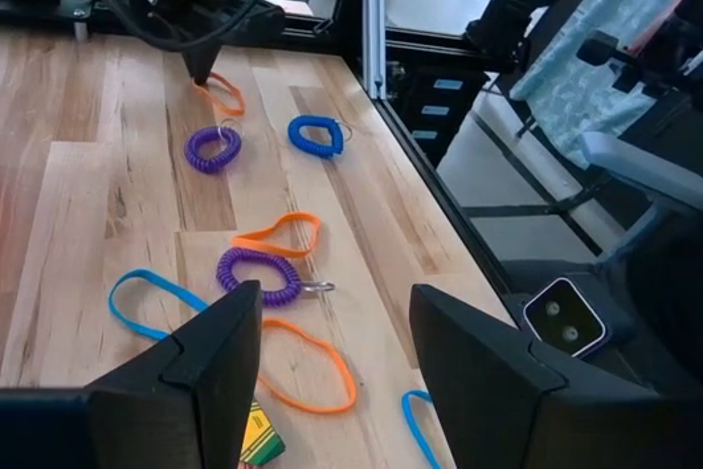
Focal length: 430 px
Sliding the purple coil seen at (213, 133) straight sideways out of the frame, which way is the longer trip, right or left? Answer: right
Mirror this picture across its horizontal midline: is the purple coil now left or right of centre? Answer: left
